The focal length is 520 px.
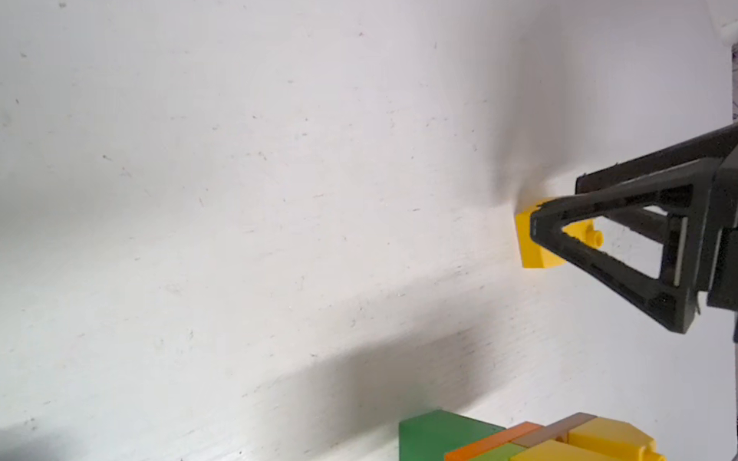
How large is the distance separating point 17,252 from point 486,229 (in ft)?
0.78

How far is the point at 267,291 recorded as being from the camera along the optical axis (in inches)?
7.83

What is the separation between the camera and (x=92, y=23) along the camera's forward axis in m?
0.16

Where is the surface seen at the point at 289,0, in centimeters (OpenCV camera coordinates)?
(-3.4, -8.4, 21.4)

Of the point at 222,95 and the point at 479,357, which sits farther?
the point at 479,357

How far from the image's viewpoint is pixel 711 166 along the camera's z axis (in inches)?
9.71

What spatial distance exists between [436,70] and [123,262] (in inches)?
7.22

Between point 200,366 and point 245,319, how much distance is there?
2.4 cm

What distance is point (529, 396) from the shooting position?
13.18 inches

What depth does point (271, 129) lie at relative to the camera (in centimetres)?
20.4

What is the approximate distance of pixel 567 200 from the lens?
0.930 feet

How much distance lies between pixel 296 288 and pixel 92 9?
116 millimetres

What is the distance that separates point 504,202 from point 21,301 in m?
0.26

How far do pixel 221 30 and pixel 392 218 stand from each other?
4.28 inches

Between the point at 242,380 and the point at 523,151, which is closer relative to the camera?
the point at 242,380

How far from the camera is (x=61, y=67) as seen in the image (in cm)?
15.0

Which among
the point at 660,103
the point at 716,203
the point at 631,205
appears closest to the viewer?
the point at 716,203

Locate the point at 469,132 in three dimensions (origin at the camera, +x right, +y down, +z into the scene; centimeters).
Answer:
(5.0, -4.7, 29.7)

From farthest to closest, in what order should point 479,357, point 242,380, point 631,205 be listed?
1. point 479,357
2. point 631,205
3. point 242,380

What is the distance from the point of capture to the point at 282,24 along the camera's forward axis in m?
0.21

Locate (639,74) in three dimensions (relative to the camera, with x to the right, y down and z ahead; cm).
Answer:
(20.2, -10.8, 45.7)

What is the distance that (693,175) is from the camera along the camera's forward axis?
247 mm

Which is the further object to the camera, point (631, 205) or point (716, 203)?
point (631, 205)
